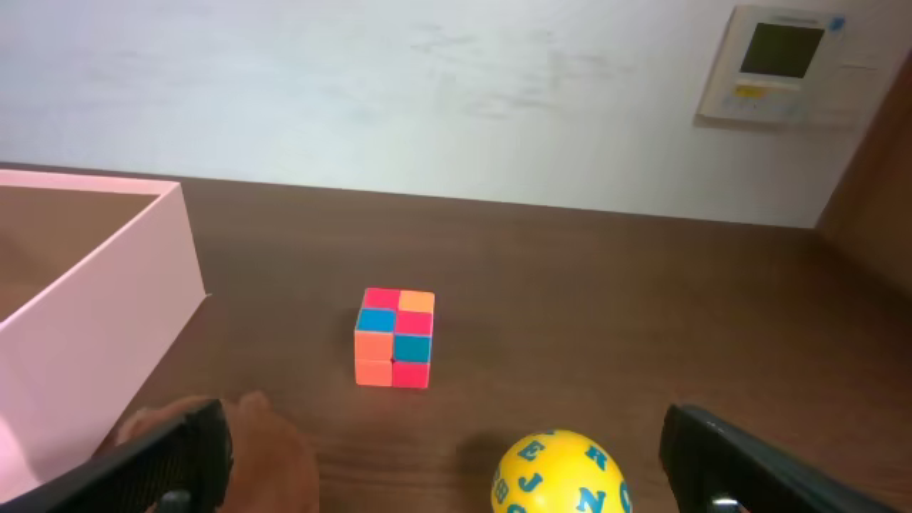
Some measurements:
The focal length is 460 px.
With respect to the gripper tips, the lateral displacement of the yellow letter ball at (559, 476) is 4.8cm to the right.
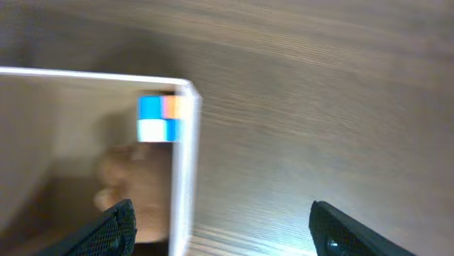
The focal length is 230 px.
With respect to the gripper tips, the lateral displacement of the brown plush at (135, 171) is 9.3cm to the left.
